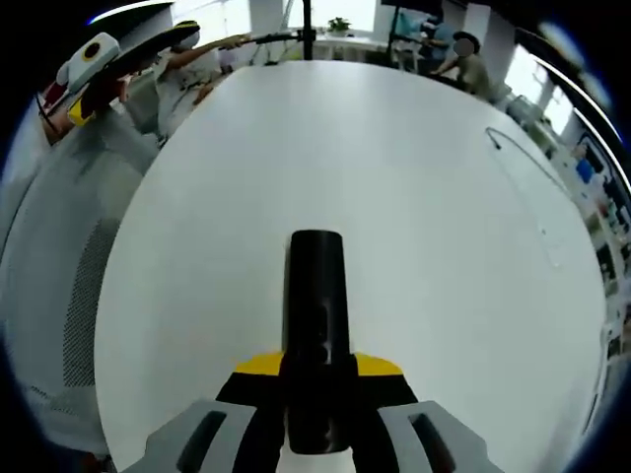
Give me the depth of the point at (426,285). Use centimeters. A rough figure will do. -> 15cm.
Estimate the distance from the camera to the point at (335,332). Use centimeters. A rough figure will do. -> 11cm.
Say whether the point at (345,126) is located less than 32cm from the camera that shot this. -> Yep.
